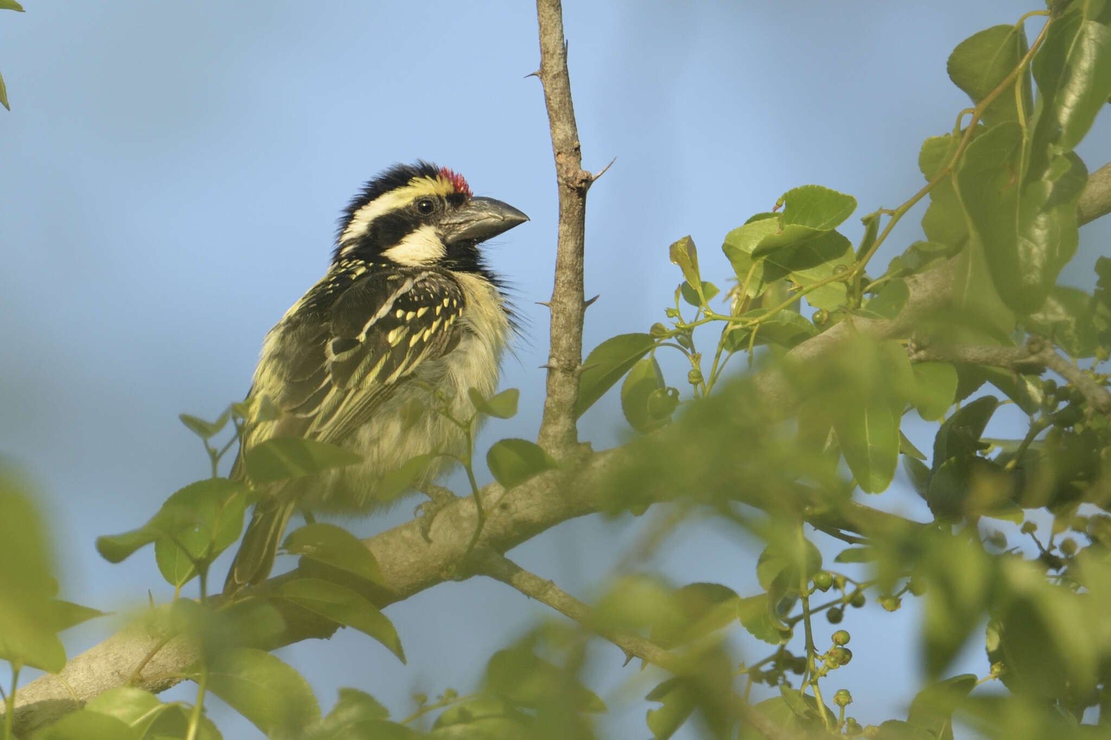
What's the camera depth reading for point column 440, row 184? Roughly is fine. Maybe 49 centimeters.
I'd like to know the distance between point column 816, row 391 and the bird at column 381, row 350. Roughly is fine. I get 23 centimeters.
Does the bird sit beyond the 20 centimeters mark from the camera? yes
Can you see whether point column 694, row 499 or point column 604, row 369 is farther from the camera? The farther one is point column 604, row 369.
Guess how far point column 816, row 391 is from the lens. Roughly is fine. 18 centimeters.
